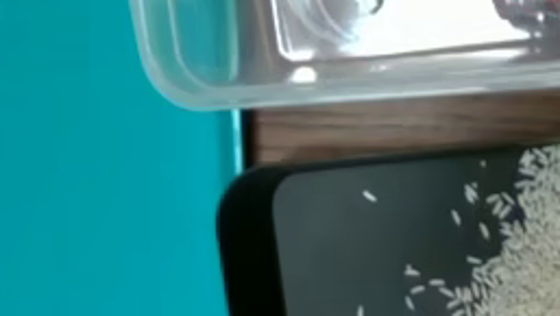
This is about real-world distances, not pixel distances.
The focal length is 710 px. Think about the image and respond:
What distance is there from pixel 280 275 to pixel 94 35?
0.14 metres

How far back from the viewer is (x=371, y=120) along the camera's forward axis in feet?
0.99

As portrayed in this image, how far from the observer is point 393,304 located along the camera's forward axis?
30.7 cm

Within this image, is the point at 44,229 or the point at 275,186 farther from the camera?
the point at 44,229

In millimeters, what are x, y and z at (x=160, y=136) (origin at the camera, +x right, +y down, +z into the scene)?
(-55, -10, 331)

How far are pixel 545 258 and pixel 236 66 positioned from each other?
0.497 ft

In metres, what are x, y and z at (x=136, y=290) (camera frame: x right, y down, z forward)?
(-0.068, 0.063, 0.344)

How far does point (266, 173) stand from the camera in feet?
0.98

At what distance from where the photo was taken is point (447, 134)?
29.2 cm

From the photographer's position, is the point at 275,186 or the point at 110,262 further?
the point at 110,262

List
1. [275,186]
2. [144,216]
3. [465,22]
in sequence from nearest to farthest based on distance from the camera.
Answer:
[465,22] → [275,186] → [144,216]

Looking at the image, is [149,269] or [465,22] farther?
[149,269]

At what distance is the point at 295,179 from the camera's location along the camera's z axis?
31.3cm

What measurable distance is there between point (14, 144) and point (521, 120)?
23.9cm

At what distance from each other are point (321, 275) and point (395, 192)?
0.05m

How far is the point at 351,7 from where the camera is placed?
0.958 ft

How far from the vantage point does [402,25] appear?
287mm

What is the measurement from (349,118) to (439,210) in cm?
5.4

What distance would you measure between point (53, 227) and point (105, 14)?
0.11 metres

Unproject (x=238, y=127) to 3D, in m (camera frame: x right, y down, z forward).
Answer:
(-0.018, -0.014, 0.312)

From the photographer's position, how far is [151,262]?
340 mm

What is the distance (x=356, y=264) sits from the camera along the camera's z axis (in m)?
0.31

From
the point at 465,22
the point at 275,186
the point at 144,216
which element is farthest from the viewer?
the point at 144,216
